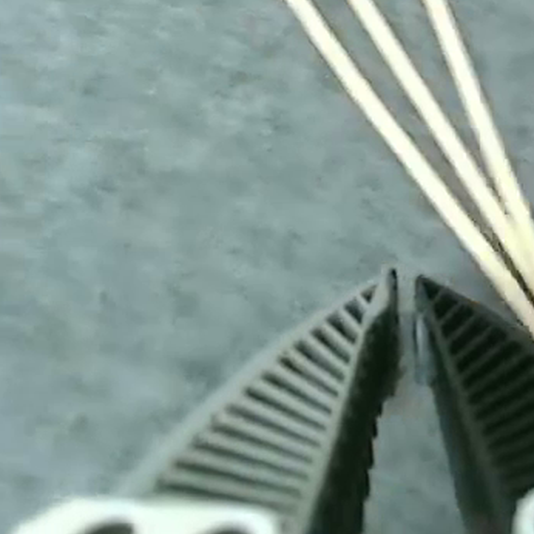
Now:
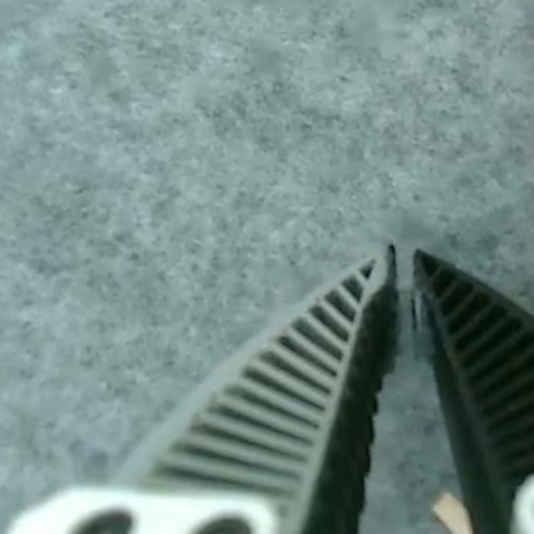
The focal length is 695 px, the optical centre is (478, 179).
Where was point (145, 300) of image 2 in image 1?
[53, 342]
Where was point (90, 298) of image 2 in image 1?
[9, 352]
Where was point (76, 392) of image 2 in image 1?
[8, 428]
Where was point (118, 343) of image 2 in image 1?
[36, 381]
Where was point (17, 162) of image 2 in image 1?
out of view
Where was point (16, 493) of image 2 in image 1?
out of view
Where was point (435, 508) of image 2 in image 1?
hidden
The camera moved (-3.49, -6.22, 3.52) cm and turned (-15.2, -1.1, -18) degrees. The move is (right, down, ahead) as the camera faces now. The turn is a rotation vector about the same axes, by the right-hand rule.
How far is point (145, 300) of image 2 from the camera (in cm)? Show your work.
Same point in image 1: (53, 342)
Lens distortion: small
Without the rotation = (53, 342) rotated by (15.2, 1.1, 18) degrees = (71, 22)
Disparity in y = 22 − 300 = -278 px
Pixels from centre = 22 − 179 = -157 px
Depth = (focal length × move down − pixels from centre × move ahead) ÷ disparity = (695 × (-6.22) − (-157) × 3.52) ÷ (-278) = (-4322.9 − (-552.64)) ÷ (-278) = -3770.26 ÷ (-278) = 13.6 cm
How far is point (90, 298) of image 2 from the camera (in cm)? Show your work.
Same point in image 1: (9, 352)
Lens distortion: small
Without the rotation = (9, 352) rotated by (15.2, 1.1, 18) degrees = (28, 18)
Disparity in y = 18 − 298 = -280 px
Pixels from centre = 18 − 179 = -161 px
Depth = (focal length × move down − pixels from centre × move ahead) ÷ disparity = (695 × (-6.22) − (-161) × 3.52) ÷ (-280) = (-4322.9 − (-566.72)) ÷ (-280) = -3756.18 ÷ (-280) = 13.4 cm
